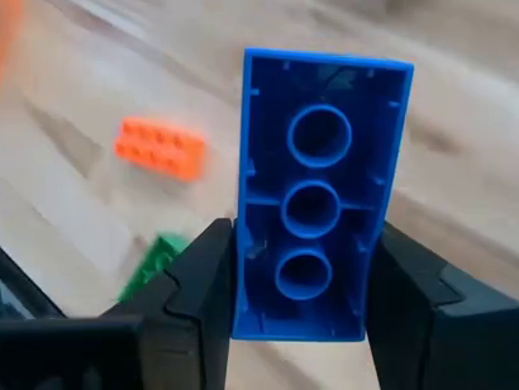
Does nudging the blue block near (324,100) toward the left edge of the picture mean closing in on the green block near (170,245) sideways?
Yes
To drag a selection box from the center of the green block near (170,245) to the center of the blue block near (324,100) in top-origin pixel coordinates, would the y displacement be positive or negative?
Negative
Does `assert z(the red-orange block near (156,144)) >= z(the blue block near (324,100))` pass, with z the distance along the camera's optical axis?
Yes
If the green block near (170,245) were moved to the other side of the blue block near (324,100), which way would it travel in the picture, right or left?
Right
